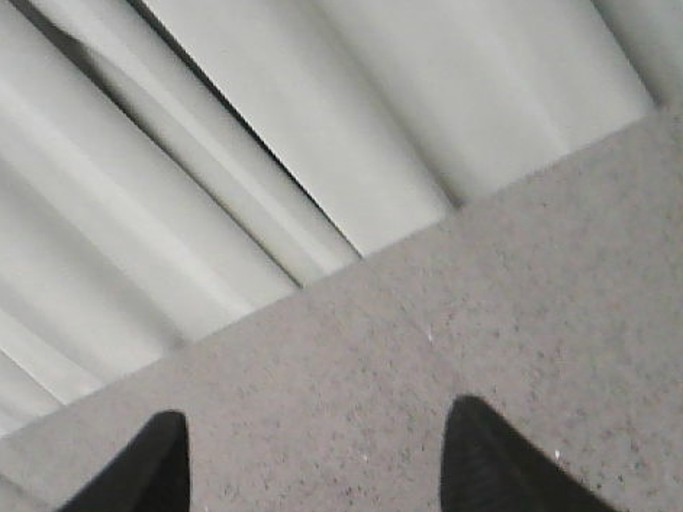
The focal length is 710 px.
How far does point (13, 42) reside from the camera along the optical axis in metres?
0.573

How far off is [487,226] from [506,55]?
4.93 inches

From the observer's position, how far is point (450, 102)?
56.1 cm

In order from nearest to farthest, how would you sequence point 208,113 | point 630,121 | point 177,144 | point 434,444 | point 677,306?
point 677,306, point 434,444, point 630,121, point 208,113, point 177,144

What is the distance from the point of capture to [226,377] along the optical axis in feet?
2.094

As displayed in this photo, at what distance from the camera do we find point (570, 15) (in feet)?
1.600

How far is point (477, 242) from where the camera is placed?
21.25 inches

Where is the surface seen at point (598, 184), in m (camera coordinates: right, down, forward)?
(0.176, -0.049, 0.498)

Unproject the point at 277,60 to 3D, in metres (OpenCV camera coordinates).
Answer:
(-0.048, -0.147, 0.533)

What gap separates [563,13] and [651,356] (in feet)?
0.803

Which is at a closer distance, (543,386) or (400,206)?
(543,386)

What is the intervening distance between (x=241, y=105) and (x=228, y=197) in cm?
10.7

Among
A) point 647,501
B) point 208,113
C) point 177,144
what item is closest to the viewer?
point 647,501

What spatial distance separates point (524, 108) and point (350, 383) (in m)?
0.242

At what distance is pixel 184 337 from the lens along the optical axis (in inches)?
29.77

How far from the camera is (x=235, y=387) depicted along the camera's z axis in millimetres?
615

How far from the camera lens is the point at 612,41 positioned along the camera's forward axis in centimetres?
50.1

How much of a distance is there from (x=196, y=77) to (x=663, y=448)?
424 mm

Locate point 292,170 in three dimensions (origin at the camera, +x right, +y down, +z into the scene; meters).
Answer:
(-0.041, -0.071, 0.590)

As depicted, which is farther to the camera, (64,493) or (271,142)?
(64,493)

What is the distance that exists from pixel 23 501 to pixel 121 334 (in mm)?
194

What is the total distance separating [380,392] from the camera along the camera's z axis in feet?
1.577

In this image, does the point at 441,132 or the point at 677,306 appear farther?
the point at 441,132
